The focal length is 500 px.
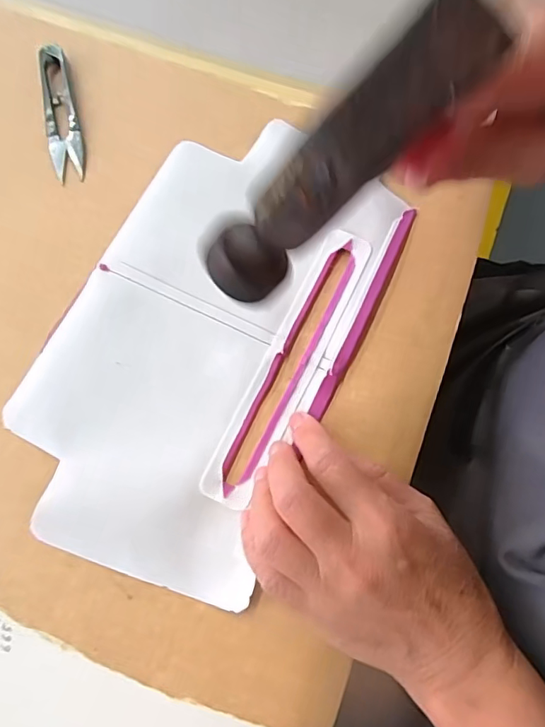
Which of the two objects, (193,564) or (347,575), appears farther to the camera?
(193,564)

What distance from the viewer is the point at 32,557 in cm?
26.7

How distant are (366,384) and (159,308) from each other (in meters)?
0.133

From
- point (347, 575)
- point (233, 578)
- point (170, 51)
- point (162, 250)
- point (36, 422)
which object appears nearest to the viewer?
point (347, 575)

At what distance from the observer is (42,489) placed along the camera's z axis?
277mm

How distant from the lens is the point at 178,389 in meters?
0.294

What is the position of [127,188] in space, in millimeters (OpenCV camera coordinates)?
(-96, -115, 333)

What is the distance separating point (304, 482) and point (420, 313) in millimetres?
134

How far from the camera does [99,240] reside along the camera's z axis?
1.052ft

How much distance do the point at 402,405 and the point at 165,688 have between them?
193 mm

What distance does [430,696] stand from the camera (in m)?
0.233

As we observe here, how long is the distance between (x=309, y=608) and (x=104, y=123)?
0.329 meters

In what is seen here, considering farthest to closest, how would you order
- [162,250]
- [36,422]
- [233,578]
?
[162,250]
[36,422]
[233,578]

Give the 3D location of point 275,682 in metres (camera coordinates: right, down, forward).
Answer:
(0.002, 0.157, 0.246)

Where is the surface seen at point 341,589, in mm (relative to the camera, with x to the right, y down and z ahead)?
(31, 103, 226)

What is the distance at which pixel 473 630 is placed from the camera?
0.229 meters

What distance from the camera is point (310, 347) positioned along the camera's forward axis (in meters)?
0.298

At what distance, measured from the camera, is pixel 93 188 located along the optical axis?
13.04 inches

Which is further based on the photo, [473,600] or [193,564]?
[193,564]

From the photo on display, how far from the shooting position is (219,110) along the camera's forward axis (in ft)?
1.140

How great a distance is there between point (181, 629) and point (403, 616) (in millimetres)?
114

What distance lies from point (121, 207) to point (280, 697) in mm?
297
